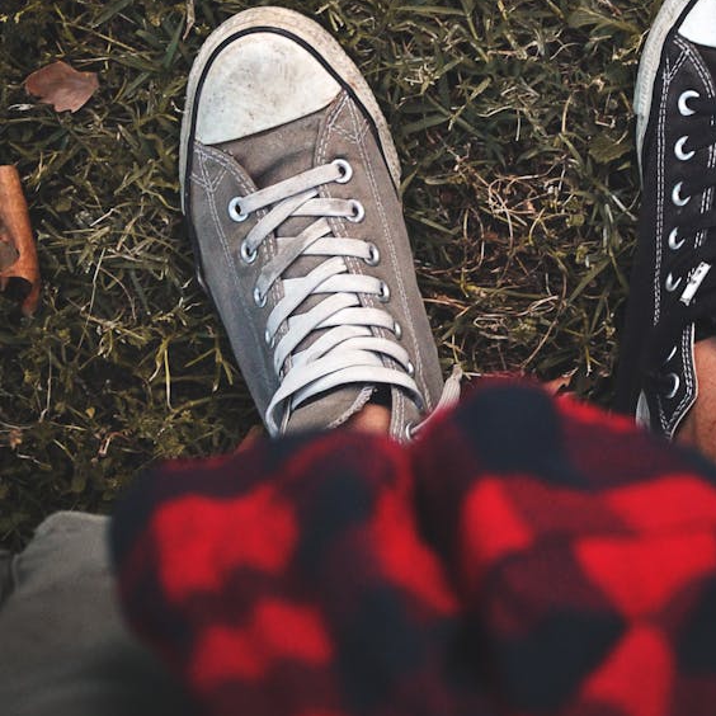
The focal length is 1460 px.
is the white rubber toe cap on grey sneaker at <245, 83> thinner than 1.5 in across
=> No
